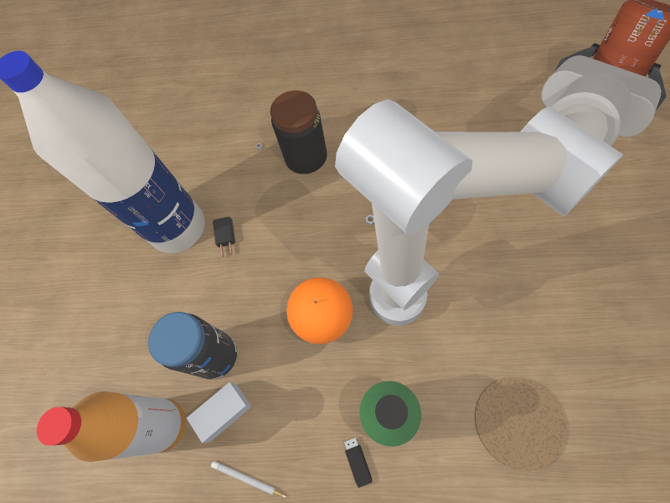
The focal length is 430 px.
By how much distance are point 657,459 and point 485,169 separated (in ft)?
1.45

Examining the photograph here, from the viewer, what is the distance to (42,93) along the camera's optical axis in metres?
0.37

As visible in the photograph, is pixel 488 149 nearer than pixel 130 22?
Yes

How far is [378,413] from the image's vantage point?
392mm

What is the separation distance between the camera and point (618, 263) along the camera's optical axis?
556mm

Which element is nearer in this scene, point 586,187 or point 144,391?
point 586,187

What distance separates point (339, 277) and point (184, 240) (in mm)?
226

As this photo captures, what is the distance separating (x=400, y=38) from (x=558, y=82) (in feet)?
1.32

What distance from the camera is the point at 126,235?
2.100 ft

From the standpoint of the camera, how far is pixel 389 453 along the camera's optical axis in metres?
0.50

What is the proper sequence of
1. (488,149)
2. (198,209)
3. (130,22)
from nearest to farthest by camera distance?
(488,149)
(198,209)
(130,22)

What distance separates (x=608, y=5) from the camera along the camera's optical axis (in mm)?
722

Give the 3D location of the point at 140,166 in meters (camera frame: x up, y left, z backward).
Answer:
(0.093, 0.213, -0.466)

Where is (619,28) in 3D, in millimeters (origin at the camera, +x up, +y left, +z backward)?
(251, -320, -479)

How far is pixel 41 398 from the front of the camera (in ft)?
1.84

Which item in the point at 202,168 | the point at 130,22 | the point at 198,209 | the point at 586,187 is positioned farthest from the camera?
the point at 130,22

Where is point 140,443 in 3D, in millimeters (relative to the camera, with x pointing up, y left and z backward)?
(-197, 200, -437)

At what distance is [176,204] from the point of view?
549mm

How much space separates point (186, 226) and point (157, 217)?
0.188 ft

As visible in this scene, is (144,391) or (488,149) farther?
(144,391)

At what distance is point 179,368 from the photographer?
1.476 feet

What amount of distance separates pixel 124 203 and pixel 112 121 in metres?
0.10

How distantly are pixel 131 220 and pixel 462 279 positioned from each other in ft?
1.41
